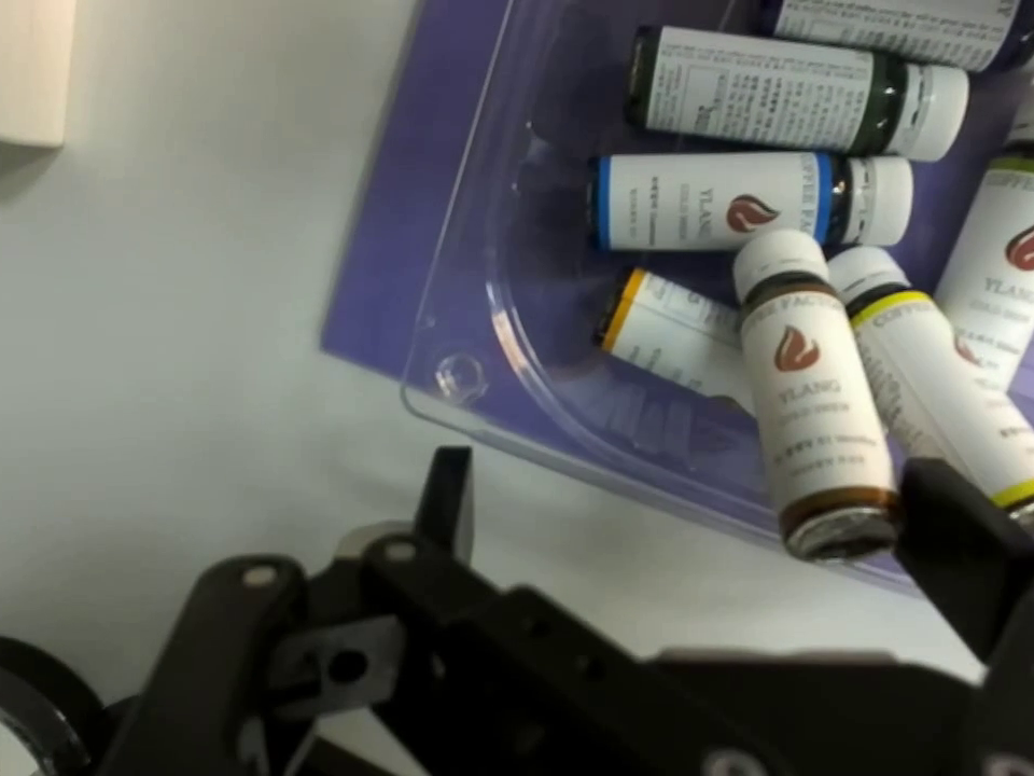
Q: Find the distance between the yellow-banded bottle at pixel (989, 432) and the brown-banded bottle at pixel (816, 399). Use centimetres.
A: 3.5 centimetres
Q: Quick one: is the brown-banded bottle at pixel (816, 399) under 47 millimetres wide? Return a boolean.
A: true
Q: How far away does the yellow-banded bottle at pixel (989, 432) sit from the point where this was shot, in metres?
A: 0.161 metres
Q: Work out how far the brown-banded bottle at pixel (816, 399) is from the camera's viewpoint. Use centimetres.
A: 16.4 centimetres
